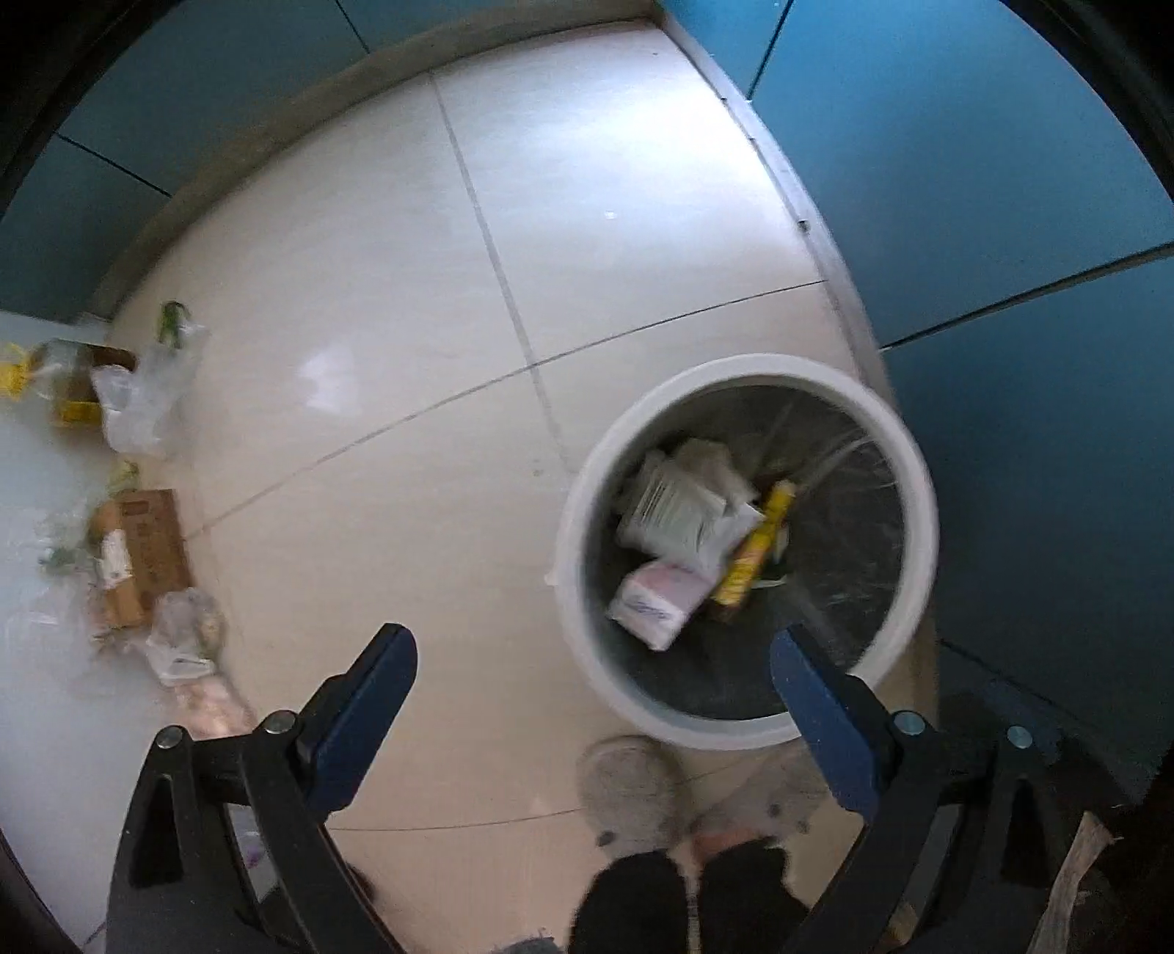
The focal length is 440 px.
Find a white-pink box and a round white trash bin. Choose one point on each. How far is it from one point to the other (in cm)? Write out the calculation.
White-pink box: at (654, 599), depth ≈ 27.7 cm
Round white trash bin: at (580, 573), depth ≈ 25.7 cm
Gap in the image plane ≈ 5.1 cm
Depth gap = 27.7 - 25.7 = 2.0 cm
Total distance = √(gap in the image plane² + depth gap²) = √(5.1² + 2.0²) = 5.5 cm
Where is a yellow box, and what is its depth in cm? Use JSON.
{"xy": [753, 547], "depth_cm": 35.2}
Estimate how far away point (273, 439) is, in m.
0.496
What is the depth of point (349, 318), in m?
0.484
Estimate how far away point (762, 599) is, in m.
0.378
